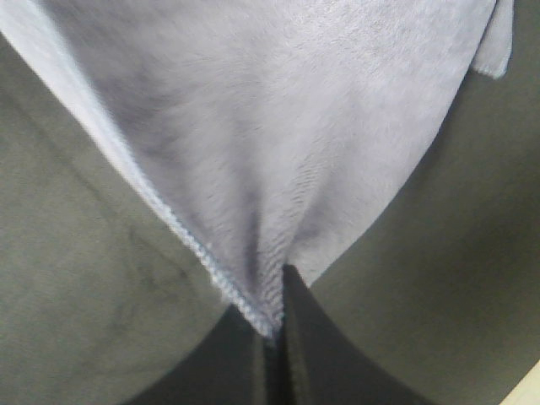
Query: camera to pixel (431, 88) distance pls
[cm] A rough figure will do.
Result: Around 27 centimetres
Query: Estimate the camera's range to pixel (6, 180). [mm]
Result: Around 316 millimetres
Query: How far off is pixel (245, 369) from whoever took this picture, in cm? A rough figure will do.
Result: Around 7 centimetres
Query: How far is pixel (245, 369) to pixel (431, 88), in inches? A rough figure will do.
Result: Around 10 inches
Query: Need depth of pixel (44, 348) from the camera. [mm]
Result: Around 312 millimetres
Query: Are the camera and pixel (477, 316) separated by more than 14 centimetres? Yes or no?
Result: Yes
